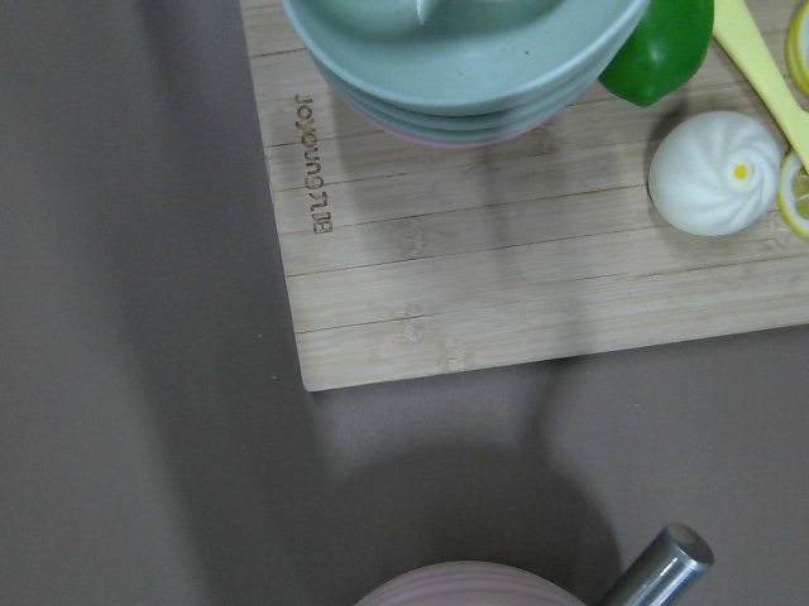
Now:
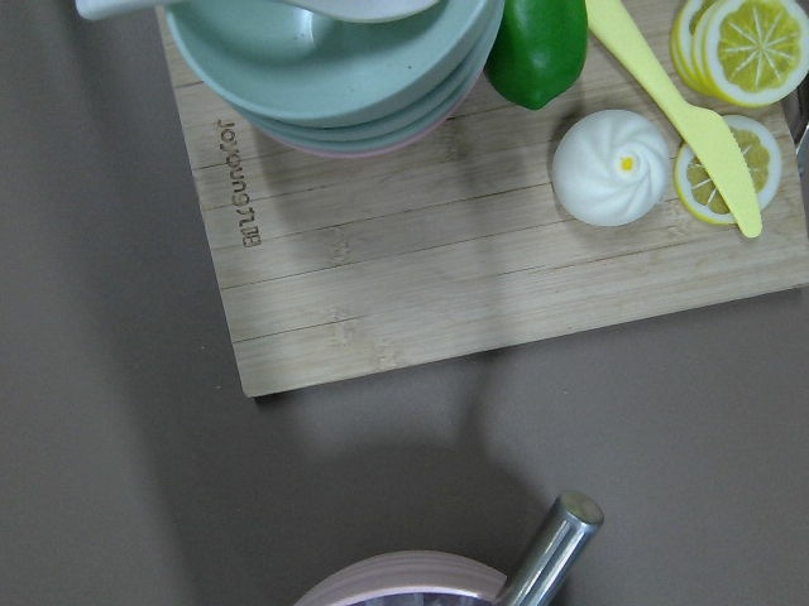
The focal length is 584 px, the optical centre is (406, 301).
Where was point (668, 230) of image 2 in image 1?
[764, 243]
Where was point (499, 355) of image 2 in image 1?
[572, 363]
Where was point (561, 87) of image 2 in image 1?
[677, 84]
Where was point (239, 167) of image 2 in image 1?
[315, 147]
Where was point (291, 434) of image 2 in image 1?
[347, 432]
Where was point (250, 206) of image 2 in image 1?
[324, 190]
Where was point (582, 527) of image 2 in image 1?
[691, 564]
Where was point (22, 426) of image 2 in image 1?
[66, 405]
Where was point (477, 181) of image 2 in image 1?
[567, 178]
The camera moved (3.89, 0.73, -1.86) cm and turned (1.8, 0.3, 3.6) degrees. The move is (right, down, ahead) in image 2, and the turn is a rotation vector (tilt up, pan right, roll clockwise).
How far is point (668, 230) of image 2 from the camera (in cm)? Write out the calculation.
Match in image 1: (764, 243)
Lens distortion: small
With the camera's turn undone = (764, 243) rotated by (-1.8, -0.3, -3.6) degrees = (755, 240)
Disparity in x = 755 - 668 = 87 px
Pixels from centre = 755 - 406 = 349 px
Depth = (focal length * move right - pixels from centre * move ahead) / disparity = (584 * 3.89 - 349 * (-1.86)) / 87 = (2271.76 - (-649.14)) / 87 = 2920.9 / 87 = 33.6 cm
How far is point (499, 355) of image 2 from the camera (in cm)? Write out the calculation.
Match in image 1: (572, 363)
Lens distortion: small
With the camera's turn undone = (572, 363) rotated by (-1.8, -0.3, -3.6) degrees = (573, 371)
Disparity in x = 573 - 499 = 74 px
Pixels from centre = 573 - 406 = 167 px
Depth = (focal length * move right - pixels from centre * move ahead) / disparity = (584 * 3.89 - 167 * (-1.86)) / 74 = (2271.76 - (-310.62)) / 74 = 2582.38 / 74 = 34.9 cm
